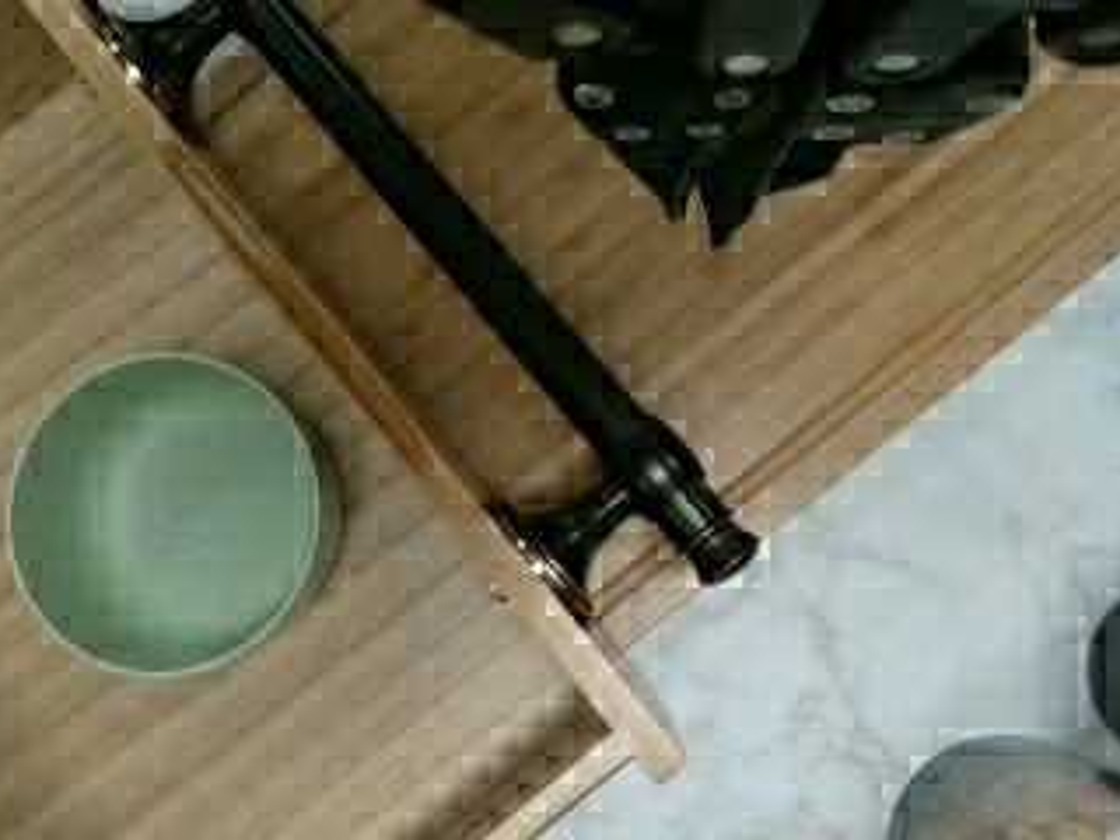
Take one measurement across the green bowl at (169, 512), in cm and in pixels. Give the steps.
Actual span ≈ 11.5 cm
Opposite edges: (71, 389), (265, 633)
Span in pixels = √((265 − 71)² + (633 − 389)²) = 312 px
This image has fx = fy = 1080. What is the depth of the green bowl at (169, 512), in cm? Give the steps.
Distance from the camera = focal length × actual span ÷ span in pixels = 1080 × 11.5 ÷ 312 = 39.8 cm
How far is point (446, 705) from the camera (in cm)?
41.3
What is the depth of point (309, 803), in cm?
41.2
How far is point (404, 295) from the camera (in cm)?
43.8
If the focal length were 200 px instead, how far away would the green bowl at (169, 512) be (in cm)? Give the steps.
Distance from the camera = focal length × actual span ÷ span in pixels = 200 × 11.5 ÷ 312 = 7.4 cm
